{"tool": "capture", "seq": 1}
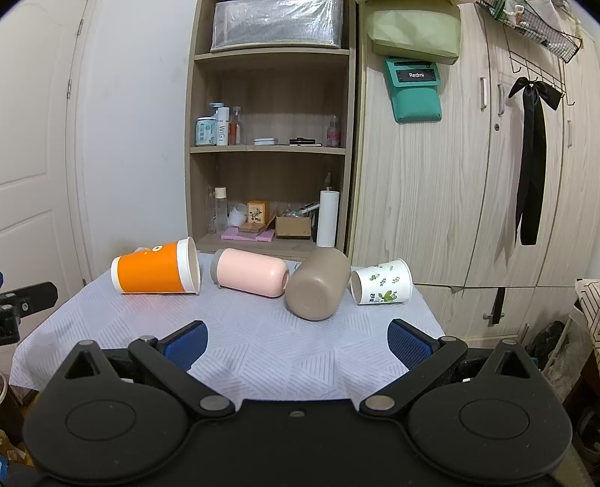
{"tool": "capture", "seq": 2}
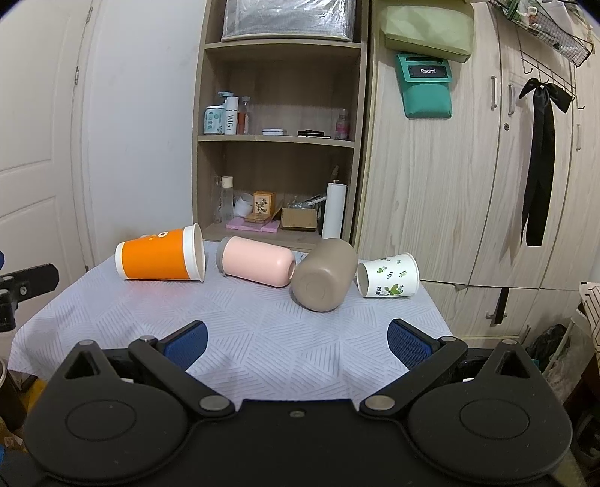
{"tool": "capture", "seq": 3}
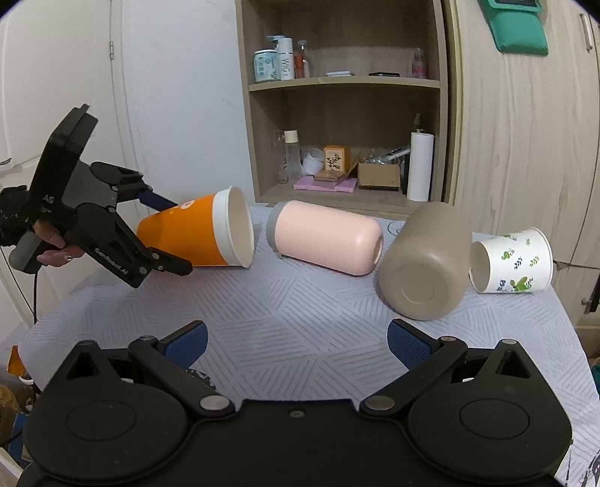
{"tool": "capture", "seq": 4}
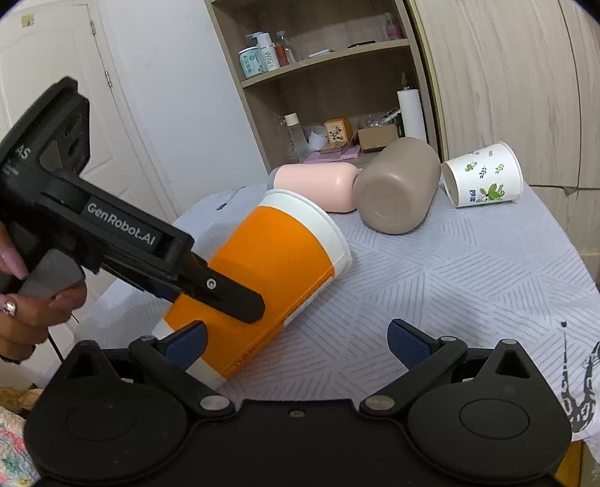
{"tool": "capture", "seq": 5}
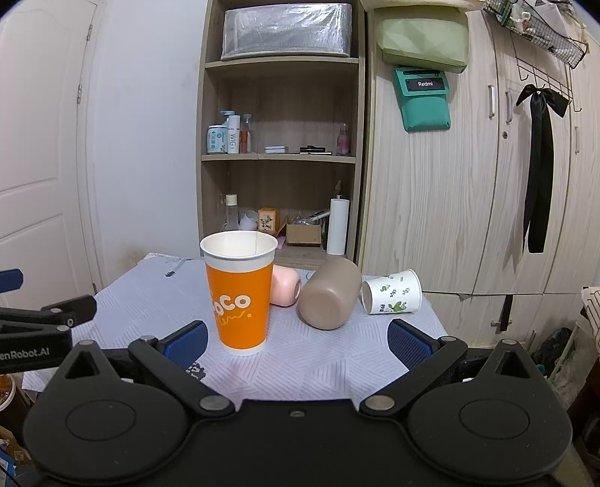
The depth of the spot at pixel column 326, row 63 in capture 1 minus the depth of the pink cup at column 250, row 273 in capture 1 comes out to 11.9 inches.
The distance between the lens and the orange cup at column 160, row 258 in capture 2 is 14.7 inches.
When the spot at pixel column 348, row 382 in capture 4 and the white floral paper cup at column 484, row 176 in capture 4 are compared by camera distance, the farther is the white floral paper cup at column 484, row 176 in capture 4.
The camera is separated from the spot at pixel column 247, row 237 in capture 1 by 36.4 inches.
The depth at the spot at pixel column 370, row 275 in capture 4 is 9.1 inches.
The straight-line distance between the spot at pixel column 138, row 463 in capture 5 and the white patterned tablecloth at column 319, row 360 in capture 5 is 12.1 inches.
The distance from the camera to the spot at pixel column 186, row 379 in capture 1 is 2.5 inches.
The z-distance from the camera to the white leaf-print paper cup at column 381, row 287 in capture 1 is 15.7 inches.
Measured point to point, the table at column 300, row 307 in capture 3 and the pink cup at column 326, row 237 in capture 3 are 2.8 inches apart.
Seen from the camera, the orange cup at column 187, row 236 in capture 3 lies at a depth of 10.6 inches.
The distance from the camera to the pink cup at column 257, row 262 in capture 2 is 16.1 inches.
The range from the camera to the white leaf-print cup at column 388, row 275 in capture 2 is 15.5 inches.
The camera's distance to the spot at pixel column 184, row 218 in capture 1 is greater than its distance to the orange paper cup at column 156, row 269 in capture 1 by 32.9 inches.
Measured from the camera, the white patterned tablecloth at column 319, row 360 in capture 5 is 12.8 inches away.
